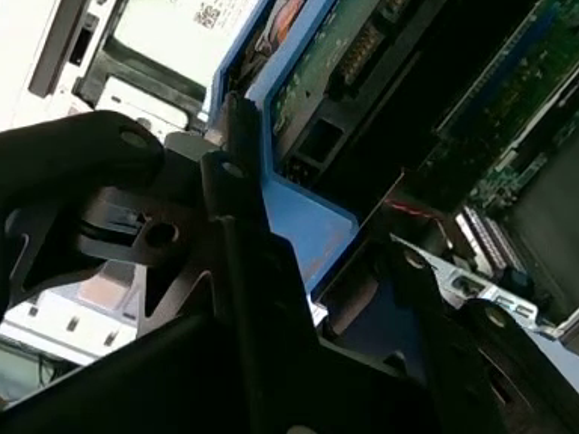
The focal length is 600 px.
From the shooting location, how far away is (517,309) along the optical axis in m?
0.358

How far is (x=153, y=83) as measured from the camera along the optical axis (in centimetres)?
28.8

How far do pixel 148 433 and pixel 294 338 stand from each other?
2.3 cm

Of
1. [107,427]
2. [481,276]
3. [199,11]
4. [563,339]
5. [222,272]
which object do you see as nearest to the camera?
[107,427]

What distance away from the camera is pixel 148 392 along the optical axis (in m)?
0.070

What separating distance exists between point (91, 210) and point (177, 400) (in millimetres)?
43

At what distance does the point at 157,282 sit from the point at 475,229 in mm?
388

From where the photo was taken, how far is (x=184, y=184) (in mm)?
111

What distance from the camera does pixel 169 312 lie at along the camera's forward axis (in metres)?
0.101

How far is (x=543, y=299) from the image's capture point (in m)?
0.399

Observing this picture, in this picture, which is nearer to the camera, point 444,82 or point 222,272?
point 222,272

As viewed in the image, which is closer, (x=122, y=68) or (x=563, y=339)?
(x=122, y=68)

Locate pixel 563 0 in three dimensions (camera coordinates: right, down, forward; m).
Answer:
(0.188, -0.149, 0.417)

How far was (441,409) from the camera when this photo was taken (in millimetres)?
84

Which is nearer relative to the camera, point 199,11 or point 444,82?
point 444,82

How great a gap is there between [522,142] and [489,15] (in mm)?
380

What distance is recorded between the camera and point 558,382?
11.2 cm

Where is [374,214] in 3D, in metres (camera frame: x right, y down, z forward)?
(0.020, -0.001, 0.143)

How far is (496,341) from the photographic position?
116 mm

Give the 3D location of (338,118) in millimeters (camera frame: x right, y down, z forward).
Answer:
(11, -22, 131)

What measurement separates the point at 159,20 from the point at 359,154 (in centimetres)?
17.9

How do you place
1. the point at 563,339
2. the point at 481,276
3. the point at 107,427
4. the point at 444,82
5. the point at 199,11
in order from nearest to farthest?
the point at 107,427
the point at 444,82
the point at 199,11
the point at 481,276
the point at 563,339
